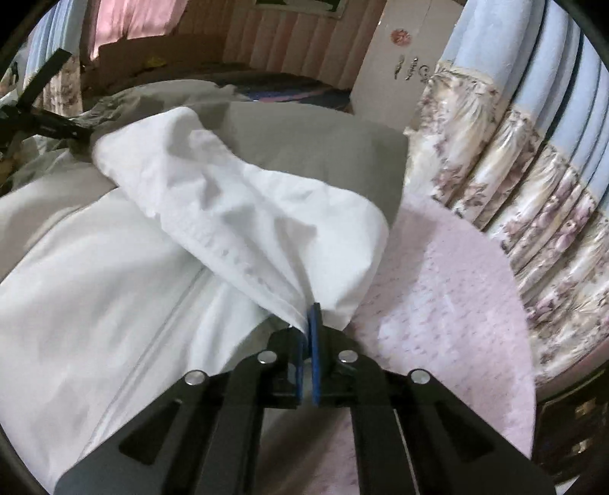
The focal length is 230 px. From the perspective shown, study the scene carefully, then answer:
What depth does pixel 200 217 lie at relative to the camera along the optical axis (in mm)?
122

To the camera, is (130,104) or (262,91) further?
(262,91)

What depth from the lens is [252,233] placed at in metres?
0.13

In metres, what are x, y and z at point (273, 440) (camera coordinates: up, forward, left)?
(-0.102, 0.095, 0.018)

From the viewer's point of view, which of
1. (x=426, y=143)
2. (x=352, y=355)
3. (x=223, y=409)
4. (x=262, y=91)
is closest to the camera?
(x=223, y=409)

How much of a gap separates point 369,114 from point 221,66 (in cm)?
191.3

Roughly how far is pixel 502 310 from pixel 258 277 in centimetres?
29.8

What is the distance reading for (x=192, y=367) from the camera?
109mm

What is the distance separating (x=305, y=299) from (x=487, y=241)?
37.3cm

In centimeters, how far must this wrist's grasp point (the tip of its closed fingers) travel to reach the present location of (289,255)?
3.6

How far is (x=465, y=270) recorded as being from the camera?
0.788 ft

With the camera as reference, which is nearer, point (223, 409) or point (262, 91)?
point (223, 409)

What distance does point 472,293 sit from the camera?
21.6 cm

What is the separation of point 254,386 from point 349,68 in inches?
125.50

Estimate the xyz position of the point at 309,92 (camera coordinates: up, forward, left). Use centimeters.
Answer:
(137.3, 170.4, -2.8)

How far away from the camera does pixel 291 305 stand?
0.12 m

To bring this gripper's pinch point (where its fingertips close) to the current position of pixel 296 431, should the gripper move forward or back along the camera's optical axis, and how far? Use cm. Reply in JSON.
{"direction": "back", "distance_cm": 2.8}

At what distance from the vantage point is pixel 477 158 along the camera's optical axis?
0.947ft

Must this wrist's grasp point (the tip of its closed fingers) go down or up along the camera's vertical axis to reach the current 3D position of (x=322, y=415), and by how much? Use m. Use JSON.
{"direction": "down", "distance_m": 0.058}

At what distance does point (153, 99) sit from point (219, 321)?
13.84 inches

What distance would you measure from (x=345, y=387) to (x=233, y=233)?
0.307ft

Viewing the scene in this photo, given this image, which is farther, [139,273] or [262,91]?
[262,91]

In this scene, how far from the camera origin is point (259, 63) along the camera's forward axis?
246.9 cm

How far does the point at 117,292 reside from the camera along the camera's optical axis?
114 mm

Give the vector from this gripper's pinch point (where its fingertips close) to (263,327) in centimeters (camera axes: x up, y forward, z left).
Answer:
(-1.0, 0.5, 2.7)

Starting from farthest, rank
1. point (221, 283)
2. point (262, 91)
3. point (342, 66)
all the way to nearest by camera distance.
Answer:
1. point (342, 66)
2. point (262, 91)
3. point (221, 283)

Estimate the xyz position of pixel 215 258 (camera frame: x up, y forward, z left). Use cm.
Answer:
(-0.4, 11.8, 4.8)
